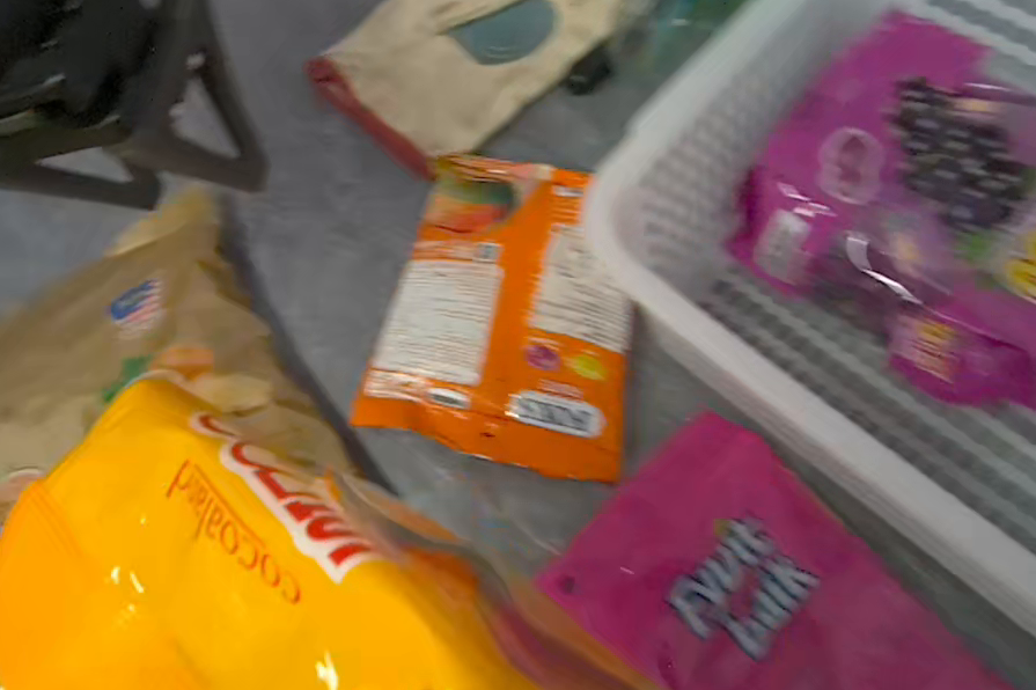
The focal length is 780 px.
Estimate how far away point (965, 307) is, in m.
0.330
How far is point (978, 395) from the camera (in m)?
0.358
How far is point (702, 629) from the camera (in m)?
0.330
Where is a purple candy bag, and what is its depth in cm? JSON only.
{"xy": [948, 211], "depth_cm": 35.3}
